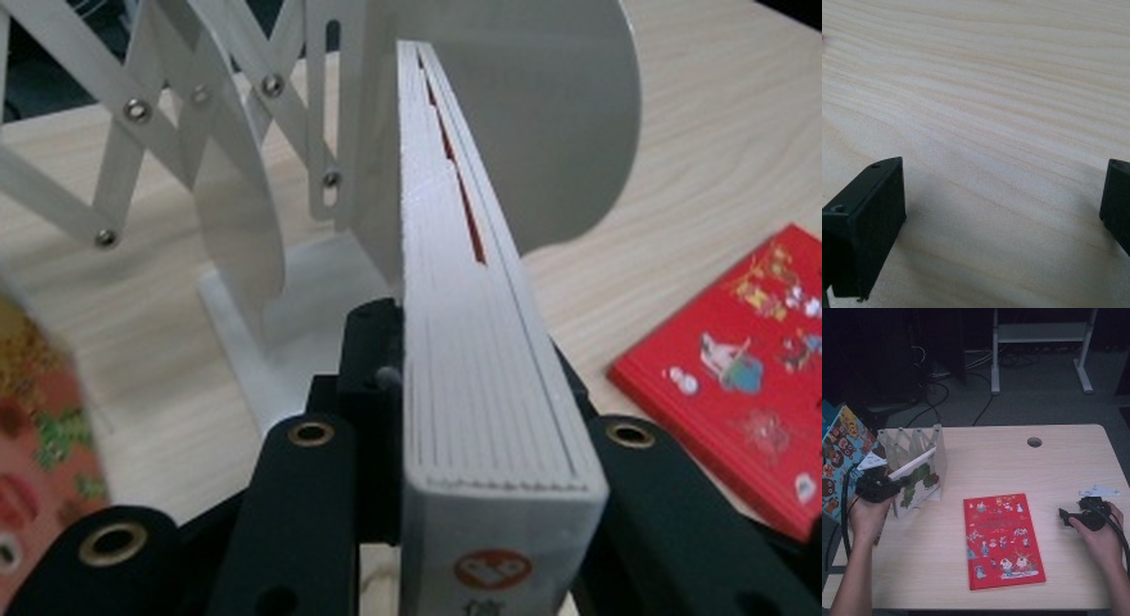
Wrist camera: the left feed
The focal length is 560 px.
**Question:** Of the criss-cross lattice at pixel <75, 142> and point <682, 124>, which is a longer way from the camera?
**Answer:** point <682, 124>

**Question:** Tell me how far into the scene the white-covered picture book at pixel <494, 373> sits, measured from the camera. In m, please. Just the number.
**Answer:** 0.067

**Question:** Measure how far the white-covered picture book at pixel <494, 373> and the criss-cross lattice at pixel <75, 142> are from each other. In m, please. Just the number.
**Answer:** 0.353

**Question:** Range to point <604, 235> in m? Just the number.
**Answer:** 0.329

